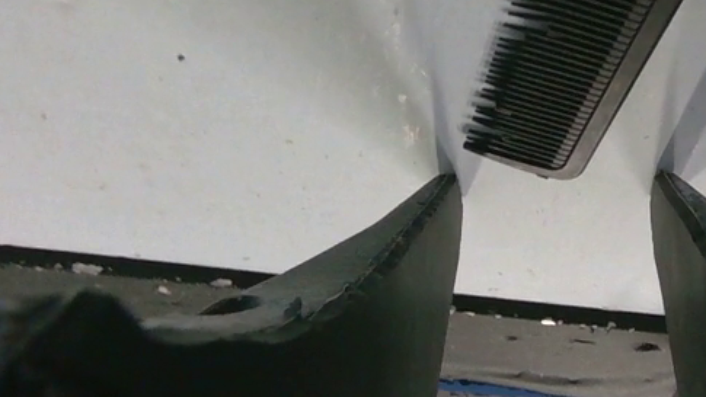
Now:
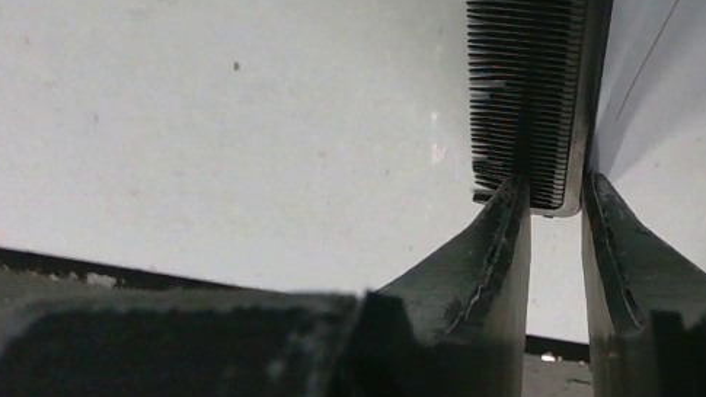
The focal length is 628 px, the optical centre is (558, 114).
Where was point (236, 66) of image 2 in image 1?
[180, 57]
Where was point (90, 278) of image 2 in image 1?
[76, 268]
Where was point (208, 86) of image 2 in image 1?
[156, 79]
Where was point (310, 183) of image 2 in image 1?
[282, 170]
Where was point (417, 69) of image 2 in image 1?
[376, 51]
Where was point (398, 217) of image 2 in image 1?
[378, 198]
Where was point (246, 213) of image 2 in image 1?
[221, 200]
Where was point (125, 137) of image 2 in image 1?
[80, 133]
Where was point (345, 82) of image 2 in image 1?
[301, 68]
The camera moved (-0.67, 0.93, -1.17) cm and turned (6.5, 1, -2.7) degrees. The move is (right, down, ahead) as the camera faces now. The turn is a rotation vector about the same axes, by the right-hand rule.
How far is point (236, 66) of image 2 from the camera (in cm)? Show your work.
In image 1: (180, 57)
Lens distortion: small
With the camera's turn undone = (180, 57) rotated by (-6.5, -1, 2.7) degrees = (168, 110)
Parallax in x = 168 − 236 = -68 px
Pixels from centre = 168 − 558 = -390 px
Depth = (focal length × move right − pixels from centre × move ahead) / parallax = (628 × (-0.67) − (-390) × (-1.17)) / (-68) = (-420.76 − 456.3) / (-68) = -877.06 / (-68) = 12.9 cm
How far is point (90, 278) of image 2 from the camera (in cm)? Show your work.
In image 1: (76, 268)
Lens distortion: too large to triangulate
Estimated depth ≈ 18.0 cm
